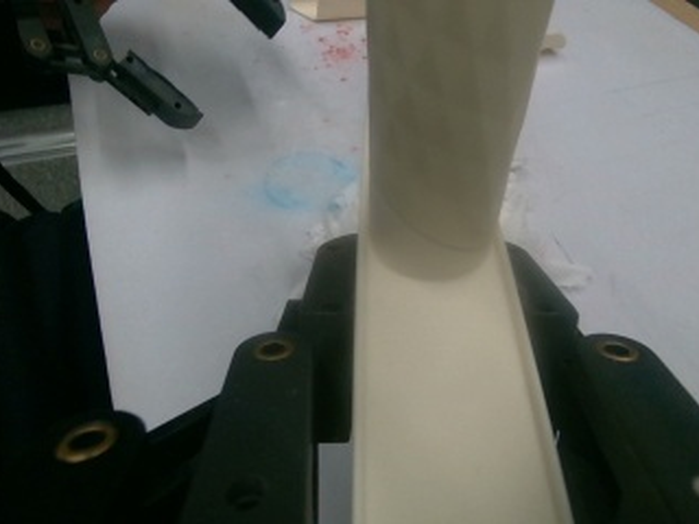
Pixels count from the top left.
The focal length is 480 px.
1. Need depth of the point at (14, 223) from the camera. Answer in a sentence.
Along the camera's viewing axis, the point at (14, 223) is 30.3 cm out.
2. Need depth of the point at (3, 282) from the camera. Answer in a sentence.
Along the camera's viewing axis, the point at (3, 282) is 25.3 cm out.
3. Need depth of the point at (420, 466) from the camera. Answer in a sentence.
Along the camera's viewing axis, the point at (420, 466) is 6.6 cm out.
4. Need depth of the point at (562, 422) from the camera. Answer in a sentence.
Along the camera's viewing axis, the point at (562, 422) is 7.2 cm out.
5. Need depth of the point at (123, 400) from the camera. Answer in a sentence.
Along the camera's viewing axis, the point at (123, 400) is 17.4 cm out.
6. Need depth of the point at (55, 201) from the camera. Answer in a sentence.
Along the camera's viewing axis, the point at (55, 201) is 108.1 cm out.
